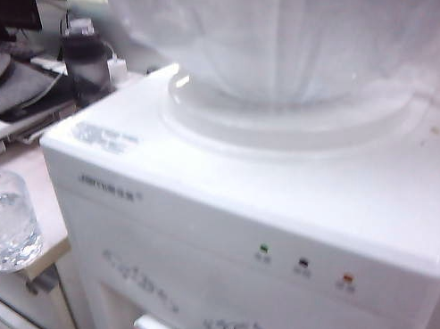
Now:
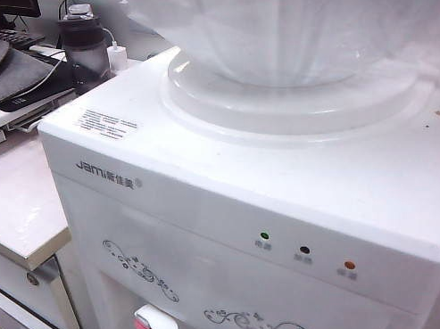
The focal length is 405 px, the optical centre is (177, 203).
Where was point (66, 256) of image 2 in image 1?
[65, 265]
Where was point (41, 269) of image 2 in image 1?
[40, 278]
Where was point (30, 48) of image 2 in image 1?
[31, 61]
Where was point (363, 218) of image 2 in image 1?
[359, 233]
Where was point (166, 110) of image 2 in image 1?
[167, 124]
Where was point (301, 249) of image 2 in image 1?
[300, 262]
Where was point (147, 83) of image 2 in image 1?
[148, 98]
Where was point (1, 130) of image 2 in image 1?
[2, 141]
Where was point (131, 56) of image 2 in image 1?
[131, 69]
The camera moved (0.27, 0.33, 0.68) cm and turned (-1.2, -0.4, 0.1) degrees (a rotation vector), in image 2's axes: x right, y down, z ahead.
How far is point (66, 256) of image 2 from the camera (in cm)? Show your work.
In image 1: (65, 265)
Lens distortion: small
Corrected for the turn = (65, 265) rotated by (1.2, 0.4, -0.1) degrees = (68, 256)
Disparity in x = 68 − 66 = 2 px, too small to triangulate
Estimated depth ≈ 54.8 cm
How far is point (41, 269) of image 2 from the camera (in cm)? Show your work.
In image 1: (40, 278)
Lens distortion: small
Corrected for the turn = (40, 278) rotated by (1.2, 0.4, -0.1) degrees = (44, 269)
Disparity in x = 44 − 41 = 3 px, too small to triangulate
Estimated depth ≈ 54.8 cm
